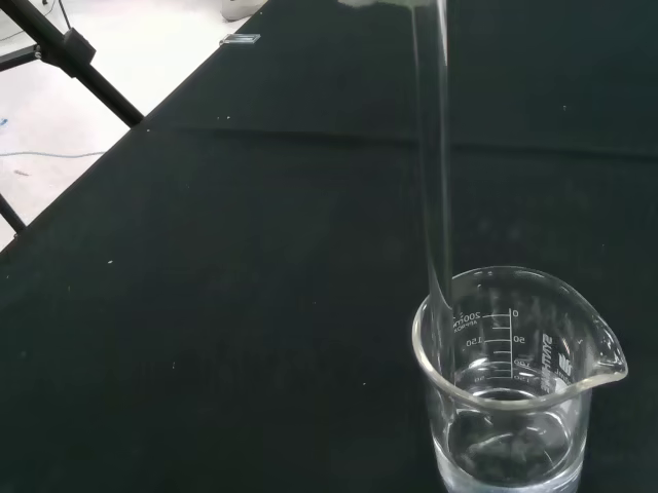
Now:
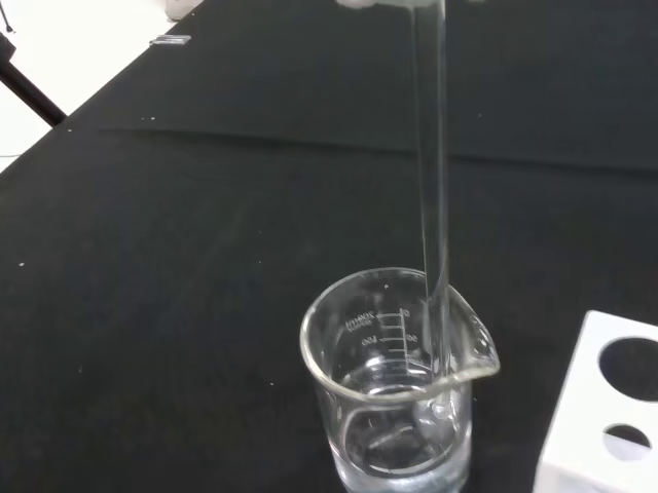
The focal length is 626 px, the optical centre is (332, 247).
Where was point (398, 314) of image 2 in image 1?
[507, 315]
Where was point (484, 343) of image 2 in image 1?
[610, 345]
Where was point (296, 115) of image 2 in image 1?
[372, 111]
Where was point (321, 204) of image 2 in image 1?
[403, 201]
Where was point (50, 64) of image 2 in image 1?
[113, 67]
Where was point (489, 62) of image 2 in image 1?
[573, 51]
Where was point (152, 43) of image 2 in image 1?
[222, 43]
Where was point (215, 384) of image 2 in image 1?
[305, 383]
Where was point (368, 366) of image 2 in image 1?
[471, 367]
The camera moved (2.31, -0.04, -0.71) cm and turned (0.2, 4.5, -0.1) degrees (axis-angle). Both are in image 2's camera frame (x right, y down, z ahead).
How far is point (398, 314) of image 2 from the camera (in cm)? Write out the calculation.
Same point in image 1: (507, 315)
Lens distortion: small
With the camera's turn undone = (507, 315) rotated by (-0.2, -4.5, 0.1) degrees = (455, 316)
Disparity in x = 455 − 398 = 57 px
Pixels from centre = 455 − 332 = 123 px
Depth = (focal length × move right − pixels from centre × move ahead) / disparity = (626 × 2.31 − 123 × (-0.71)) / 57 = (1446.06 − (-87.33)) / 57 = 1533.39 / 57 = 26.9 cm
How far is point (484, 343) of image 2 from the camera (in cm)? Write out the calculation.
Same point in image 1: (610, 345)
Lens distortion: small
With the camera's turn undone = (610, 345) rotated by (-0.2, -4.5, 0.1) degrees = (553, 345)
Disparity in x = 553 − 484 = 69 px
Pixels from centre = 553 − 332 = 221 px
Depth = (focal length × move right − pixels from centre × move ahead) / disparity = (626 × 2.31 − 221 × (-0.71)) / 69 = (1446.06 − (-156.91)) / 69 = 1602.97 / 69 = 23.2 cm
